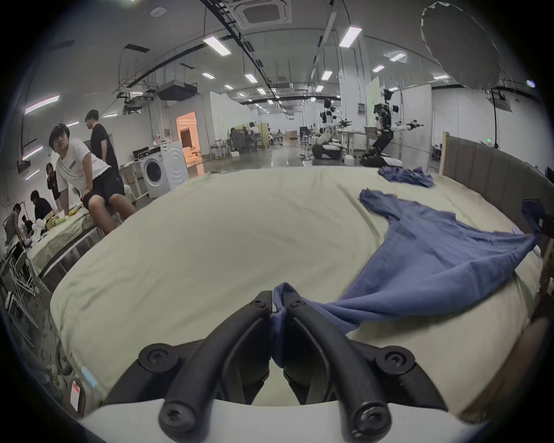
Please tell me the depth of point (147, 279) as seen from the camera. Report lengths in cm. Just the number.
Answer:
24.0
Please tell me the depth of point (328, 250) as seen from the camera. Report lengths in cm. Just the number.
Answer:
28.9
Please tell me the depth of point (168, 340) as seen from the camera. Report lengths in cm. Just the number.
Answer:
14.5
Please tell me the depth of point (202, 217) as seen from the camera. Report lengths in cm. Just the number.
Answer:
46.2
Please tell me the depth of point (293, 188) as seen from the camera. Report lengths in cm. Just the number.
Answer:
61.2
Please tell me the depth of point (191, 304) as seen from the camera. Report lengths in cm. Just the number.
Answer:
20.1
